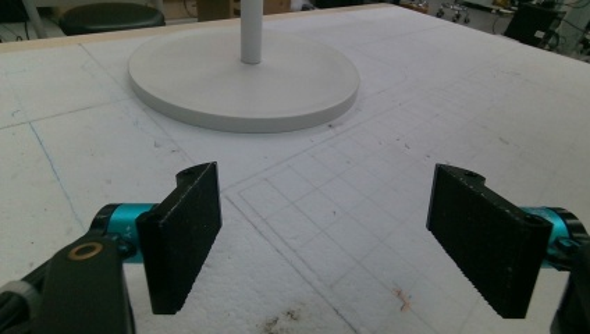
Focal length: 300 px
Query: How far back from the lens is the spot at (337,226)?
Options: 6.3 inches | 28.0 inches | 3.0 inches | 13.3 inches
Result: 6.3 inches
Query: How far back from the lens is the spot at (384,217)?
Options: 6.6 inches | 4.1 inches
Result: 6.6 inches
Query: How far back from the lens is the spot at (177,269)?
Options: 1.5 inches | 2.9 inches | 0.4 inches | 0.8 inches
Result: 2.9 inches
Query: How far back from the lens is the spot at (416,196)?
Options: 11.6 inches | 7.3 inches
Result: 7.3 inches
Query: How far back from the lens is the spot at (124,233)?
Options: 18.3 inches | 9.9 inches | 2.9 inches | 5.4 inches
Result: 2.9 inches
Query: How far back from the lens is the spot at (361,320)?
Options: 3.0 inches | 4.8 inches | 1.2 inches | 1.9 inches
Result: 4.8 inches
